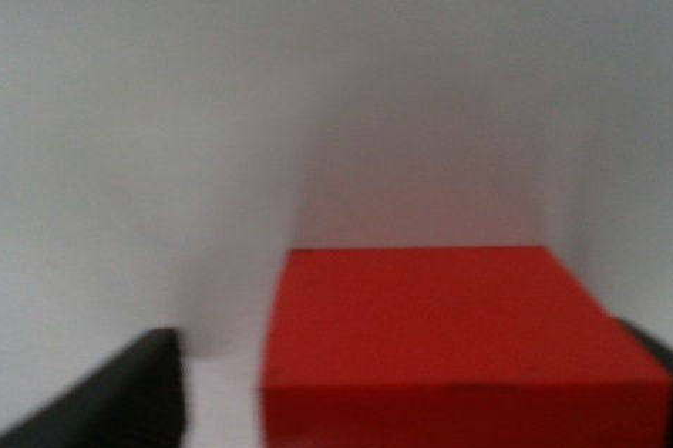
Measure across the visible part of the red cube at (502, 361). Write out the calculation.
Actual span ≈ 5.5 cm
Edge pixels: (265, 361), (655, 361)
Apparent span = 655 − 265 = 390 px
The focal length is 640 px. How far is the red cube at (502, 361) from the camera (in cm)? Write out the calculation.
Distance from the camera = focal length × actual span ÷ apparent span = 640 × 5.5 ÷ 390 = 9.0 cm
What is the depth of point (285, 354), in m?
0.087
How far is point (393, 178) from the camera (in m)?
0.119
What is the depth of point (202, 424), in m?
0.138
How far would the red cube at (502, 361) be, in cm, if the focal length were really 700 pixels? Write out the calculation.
Distance from the camera = focal length × actual span ÷ apparent span = 700 × 5.5 ÷ 390 = 9.9 cm
